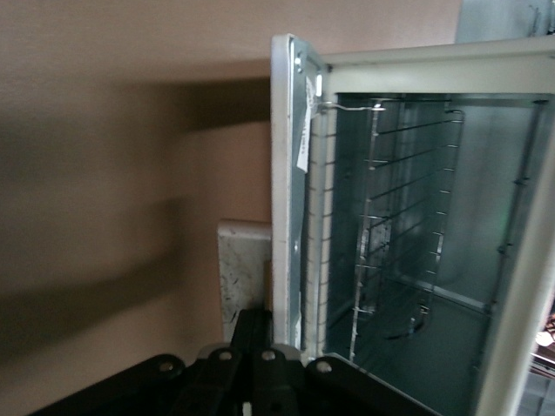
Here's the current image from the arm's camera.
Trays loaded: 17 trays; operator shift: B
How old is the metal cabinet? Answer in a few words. Can't tell from the photo.
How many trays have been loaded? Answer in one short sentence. 17 trays have been loaded.
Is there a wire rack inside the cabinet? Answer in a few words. Yes, there is one.
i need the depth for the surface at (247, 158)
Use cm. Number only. 27.5
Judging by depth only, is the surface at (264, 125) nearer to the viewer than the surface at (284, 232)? No
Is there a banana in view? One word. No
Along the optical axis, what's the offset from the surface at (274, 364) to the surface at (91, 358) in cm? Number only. 11.1
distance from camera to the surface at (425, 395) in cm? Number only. 32.9
